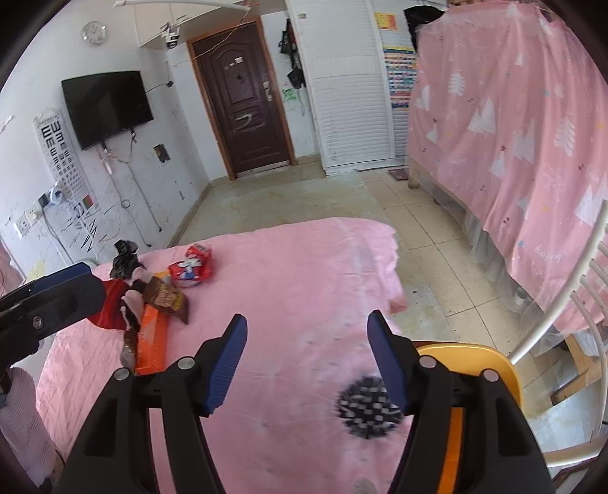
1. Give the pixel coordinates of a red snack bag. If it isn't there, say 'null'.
(x=192, y=266)
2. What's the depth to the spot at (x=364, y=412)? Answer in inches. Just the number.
5.2
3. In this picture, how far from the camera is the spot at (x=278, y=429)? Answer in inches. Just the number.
5.3
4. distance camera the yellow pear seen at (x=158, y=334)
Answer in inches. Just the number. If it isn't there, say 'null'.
null
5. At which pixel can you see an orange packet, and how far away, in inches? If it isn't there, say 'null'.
(x=152, y=338), 7.6 in
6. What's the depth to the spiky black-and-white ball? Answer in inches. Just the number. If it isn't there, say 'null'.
5.2
